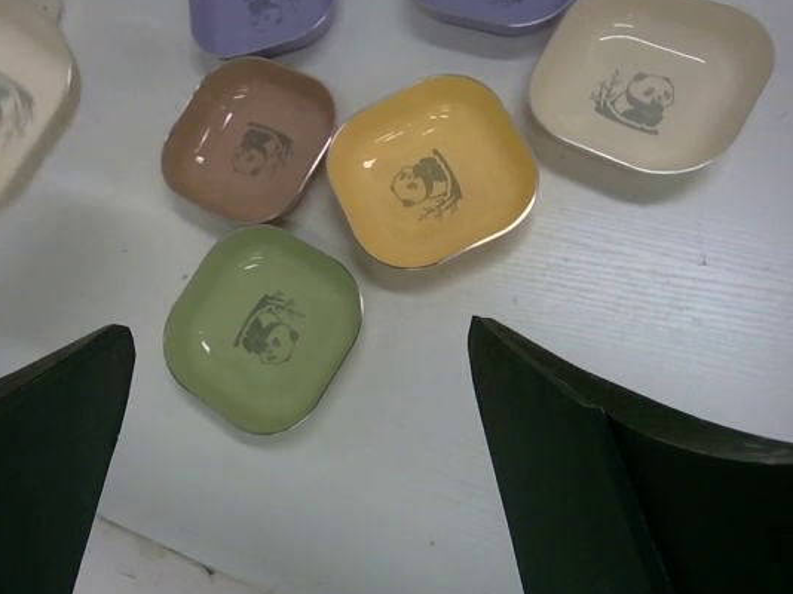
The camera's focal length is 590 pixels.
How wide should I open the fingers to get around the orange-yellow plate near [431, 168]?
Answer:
Around 5.6 inches across.
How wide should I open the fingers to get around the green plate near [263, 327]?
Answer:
Around 5.3 inches across.
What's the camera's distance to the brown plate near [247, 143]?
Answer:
Depth: 20.9 inches.
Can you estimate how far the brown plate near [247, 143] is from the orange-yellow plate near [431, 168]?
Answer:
They're about 6.6 inches apart.
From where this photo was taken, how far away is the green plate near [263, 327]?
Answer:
It's 18.6 inches away.
